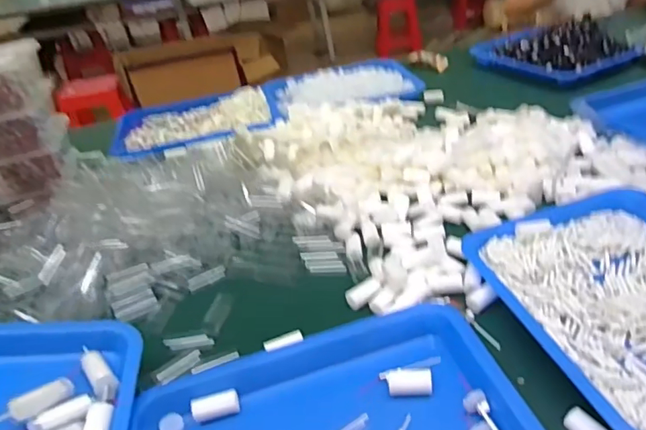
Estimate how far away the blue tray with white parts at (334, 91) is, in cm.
113.0
